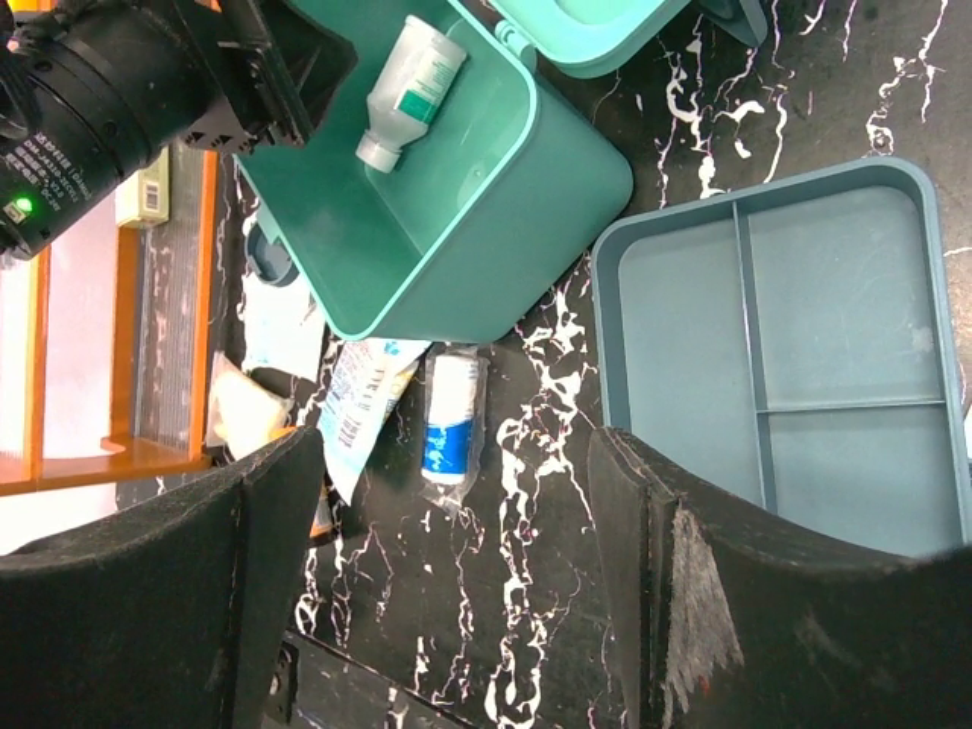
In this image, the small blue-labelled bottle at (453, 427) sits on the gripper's left.
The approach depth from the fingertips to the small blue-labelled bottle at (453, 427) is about fourteen centimetres.
